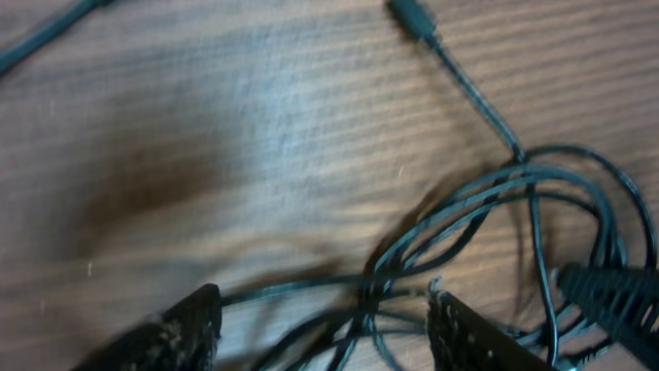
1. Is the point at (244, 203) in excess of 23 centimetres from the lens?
No.
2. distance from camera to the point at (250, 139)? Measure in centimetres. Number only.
13.9
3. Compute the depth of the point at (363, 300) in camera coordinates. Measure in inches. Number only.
6.5
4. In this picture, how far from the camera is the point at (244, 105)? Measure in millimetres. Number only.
136
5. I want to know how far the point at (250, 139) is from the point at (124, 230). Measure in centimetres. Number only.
5.9
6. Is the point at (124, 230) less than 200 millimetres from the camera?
Yes.
